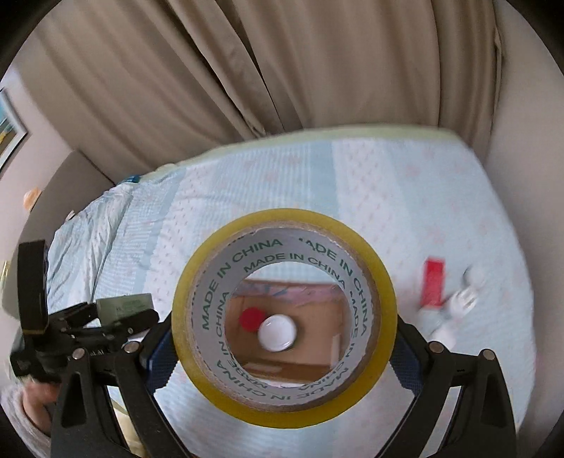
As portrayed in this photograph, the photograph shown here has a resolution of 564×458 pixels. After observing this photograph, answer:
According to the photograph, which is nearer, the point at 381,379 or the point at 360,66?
the point at 381,379

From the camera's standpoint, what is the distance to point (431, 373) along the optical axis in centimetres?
5.0

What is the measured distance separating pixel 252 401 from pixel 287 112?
905mm

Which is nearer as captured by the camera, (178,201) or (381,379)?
(381,379)

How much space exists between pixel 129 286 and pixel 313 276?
23.68 inches

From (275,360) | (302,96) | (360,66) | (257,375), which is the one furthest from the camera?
(302,96)

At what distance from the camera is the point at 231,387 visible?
0.069m

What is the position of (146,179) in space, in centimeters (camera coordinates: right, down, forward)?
(-67.9, -29.0, 90.8)

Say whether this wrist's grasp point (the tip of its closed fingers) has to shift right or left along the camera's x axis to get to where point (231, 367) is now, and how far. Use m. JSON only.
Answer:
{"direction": "left", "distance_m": 0.023}

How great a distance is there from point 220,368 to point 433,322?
1.369 ft

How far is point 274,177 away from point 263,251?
55.7cm

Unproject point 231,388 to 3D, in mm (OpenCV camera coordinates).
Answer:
(-20, 59, 68)

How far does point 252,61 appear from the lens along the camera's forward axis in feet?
1.889

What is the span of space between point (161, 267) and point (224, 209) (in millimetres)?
261

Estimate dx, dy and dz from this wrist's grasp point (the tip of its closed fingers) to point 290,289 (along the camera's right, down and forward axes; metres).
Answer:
(0.014, 0.051, 0.235)

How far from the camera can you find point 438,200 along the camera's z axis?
0.439 m

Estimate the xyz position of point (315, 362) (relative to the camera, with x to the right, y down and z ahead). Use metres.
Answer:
(0.062, 0.229, 0.348)

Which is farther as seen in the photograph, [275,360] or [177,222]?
[177,222]

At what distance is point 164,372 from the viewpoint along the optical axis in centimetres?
6.9

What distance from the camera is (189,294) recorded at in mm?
86

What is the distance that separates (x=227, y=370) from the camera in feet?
0.256

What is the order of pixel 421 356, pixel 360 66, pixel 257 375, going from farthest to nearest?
pixel 360 66 > pixel 257 375 > pixel 421 356

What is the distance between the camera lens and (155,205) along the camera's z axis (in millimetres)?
752

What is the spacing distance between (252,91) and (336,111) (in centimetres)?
32.3

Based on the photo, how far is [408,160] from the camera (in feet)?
1.718

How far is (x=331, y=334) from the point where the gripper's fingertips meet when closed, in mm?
292

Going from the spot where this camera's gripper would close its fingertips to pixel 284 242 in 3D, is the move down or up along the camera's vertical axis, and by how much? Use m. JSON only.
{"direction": "up", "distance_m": 0.034}
